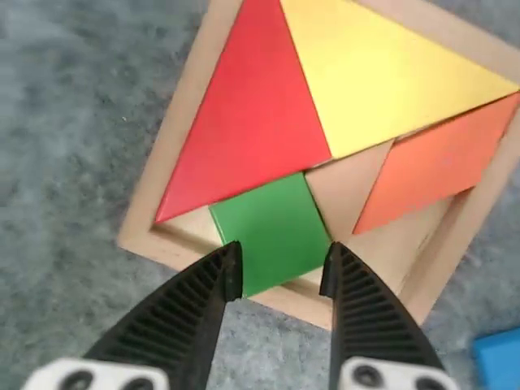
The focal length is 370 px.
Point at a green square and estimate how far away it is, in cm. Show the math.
Position in the image: (271, 219)
Edge pixels: (254, 188), (291, 279)
Size in pixels = √((291 - 254)² + (279 - 188)²) = 98 px
Real size ≈ 3.8 cm
Distance = focal length · real size / size in pixels = 370 · 3.8 / 98 = 14.3 cm
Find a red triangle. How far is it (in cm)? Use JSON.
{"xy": [243, 123], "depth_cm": 13.1}
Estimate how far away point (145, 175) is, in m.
0.136
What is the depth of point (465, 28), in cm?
12.9
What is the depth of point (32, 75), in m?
0.136
